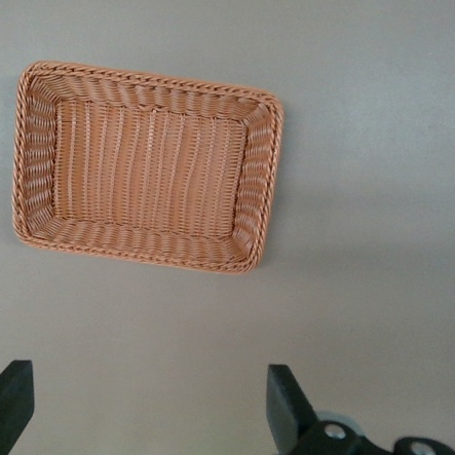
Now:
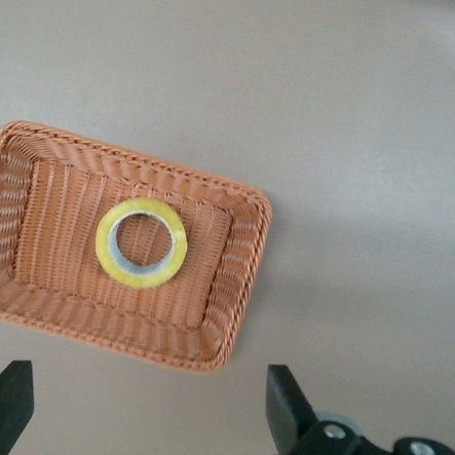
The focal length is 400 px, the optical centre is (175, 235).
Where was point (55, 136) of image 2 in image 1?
[73, 70]
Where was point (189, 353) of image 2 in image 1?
[224, 258]
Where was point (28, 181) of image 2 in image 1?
[53, 122]
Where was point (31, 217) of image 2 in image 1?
[61, 155]
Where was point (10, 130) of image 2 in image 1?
[31, 72]
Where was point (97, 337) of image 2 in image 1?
[137, 253]
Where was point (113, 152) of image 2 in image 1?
[127, 77]
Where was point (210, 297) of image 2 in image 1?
[236, 206]
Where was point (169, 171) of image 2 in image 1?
[182, 86]
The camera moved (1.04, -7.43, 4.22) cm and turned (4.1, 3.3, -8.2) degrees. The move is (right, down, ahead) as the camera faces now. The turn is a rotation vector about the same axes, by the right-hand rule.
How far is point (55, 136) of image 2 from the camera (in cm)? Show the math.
Match in image 1: (73, 70)
Lens distortion: small
With the camera's turn undone = (73, 70) rotated by (-4.1, -3.3, 8.2) degrees = (74, 86)
Shift in y = 86 - 136 = -50 px
Pixels from centre = 86 - 235 = -149 px
Depth = (focal length * move down - pixels from centre * move ahead) / shift = (400 * (-7.43) - (-149) * 4.22) / (-50) = (-2972 - (-628.78)) / (-50) = -2343.22 / (-50) = 46.9 cm
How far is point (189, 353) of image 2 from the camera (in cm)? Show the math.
Match in image 1: (224, 258)
Lens distortion: small
With the camera's turn undone = (224, 258) rotated by (-4.1, -3.3, 8.2) degrees = (195, 292)
Shift in y = 292 - 353 = -61 px
Pixels from centre = 292 - 235 = 57 px
Depth = (focal length * move down - pixels from centre * move ahead) / shift = (400 * (-7.43) - 57 * 4.22) / (-61) = (-2972 - 240.54) / (-61) = -3212.54 / (-61) = 52.7 cm
